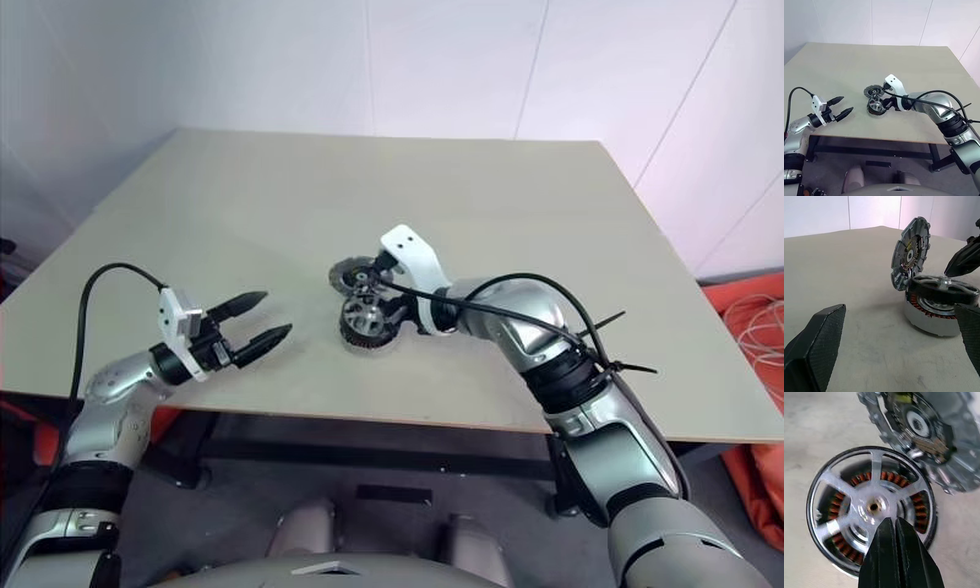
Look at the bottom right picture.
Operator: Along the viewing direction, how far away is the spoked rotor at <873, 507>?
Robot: 116 mm
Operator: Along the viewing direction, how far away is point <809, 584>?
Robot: 147 mm
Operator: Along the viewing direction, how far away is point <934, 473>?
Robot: 127 mm
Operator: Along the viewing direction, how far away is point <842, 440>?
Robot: 204 mm
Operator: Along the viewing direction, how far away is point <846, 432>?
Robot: 208 mm
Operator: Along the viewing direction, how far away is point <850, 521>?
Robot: 113 mm
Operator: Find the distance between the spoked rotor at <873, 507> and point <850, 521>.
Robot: 16 mm
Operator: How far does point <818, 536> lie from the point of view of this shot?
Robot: 113 mm
